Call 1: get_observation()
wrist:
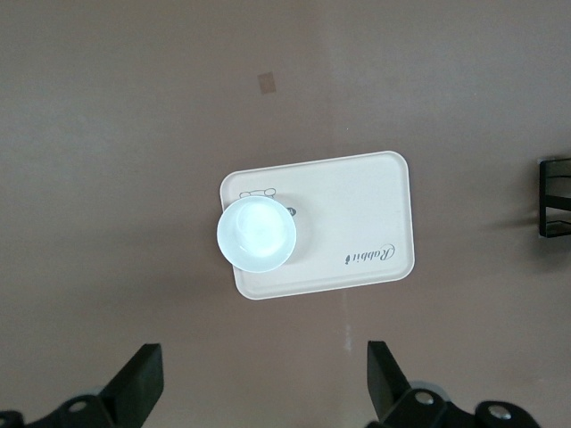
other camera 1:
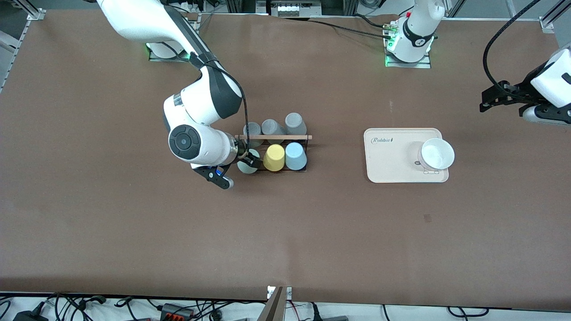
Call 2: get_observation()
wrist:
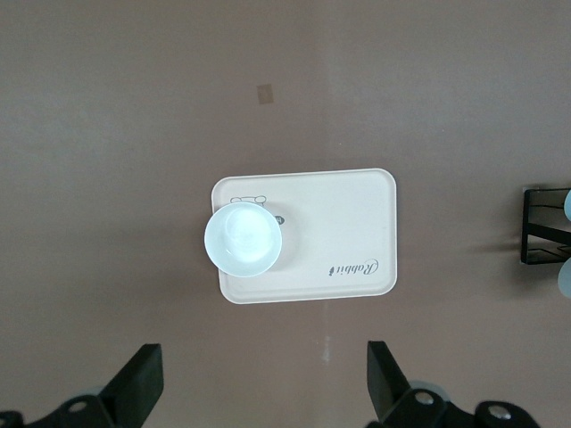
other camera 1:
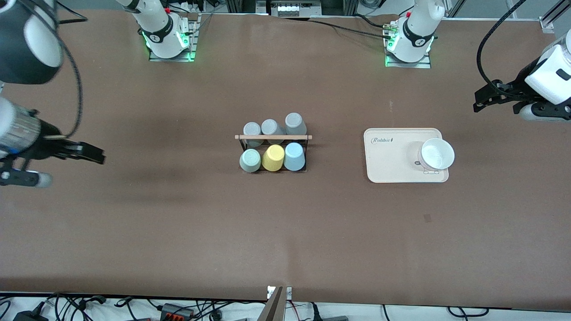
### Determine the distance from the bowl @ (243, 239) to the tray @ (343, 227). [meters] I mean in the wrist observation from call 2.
0.172 metres

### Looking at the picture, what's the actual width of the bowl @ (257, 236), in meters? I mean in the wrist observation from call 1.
0.123 metres

